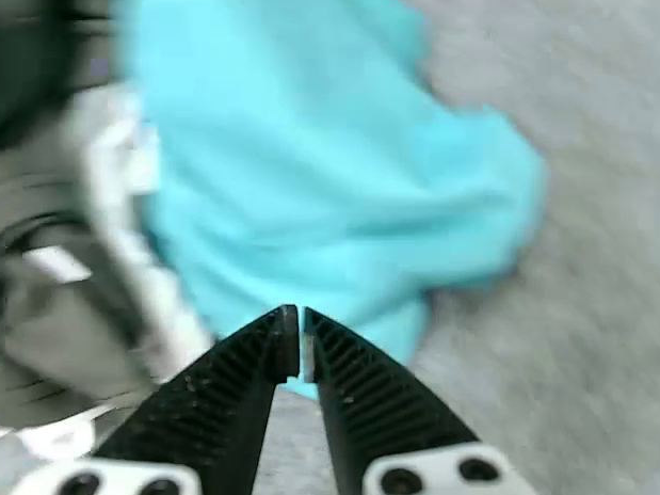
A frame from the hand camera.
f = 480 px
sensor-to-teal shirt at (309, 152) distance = 216 millimetres
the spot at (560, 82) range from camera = 250 millimetres
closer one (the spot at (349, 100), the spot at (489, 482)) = the spot at (489, 482)
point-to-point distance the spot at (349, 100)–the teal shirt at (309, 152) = 37 millimetres
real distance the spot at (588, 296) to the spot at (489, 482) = 201 millimetres
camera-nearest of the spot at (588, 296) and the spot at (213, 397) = the spot at (213, 397)
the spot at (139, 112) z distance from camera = 228 millimetres
